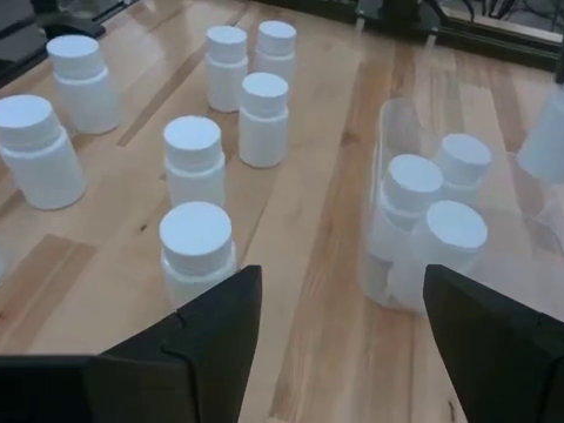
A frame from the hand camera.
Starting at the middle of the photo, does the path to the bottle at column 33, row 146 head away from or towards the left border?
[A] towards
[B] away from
[A]
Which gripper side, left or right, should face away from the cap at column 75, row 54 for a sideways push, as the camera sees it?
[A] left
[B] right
[B]
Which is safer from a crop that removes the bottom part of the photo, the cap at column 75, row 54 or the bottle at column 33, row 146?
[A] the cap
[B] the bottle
[A]
